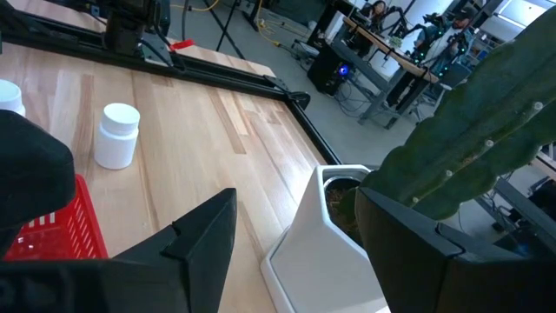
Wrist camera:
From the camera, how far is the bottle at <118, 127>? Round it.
By my estimate, the bottle at <118, 127> is 0.30 metres from the camera.
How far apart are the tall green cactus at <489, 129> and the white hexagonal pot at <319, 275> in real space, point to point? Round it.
The white hexagonal pot at <319, 275> lies at a distance from the tall green cactus at <489, 129> of about 0.17 metres.
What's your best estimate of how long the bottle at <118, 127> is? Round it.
The longest visible dimension of the bottle at <118, 127> is 0.08 metres.
